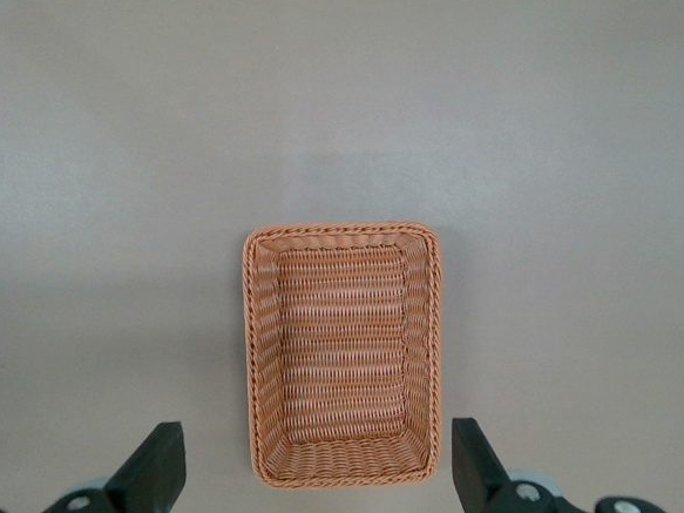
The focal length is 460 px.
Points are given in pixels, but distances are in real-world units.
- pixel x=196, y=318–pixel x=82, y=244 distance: 7 inches
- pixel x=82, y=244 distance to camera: 24 inches
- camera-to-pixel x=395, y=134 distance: 24 inches
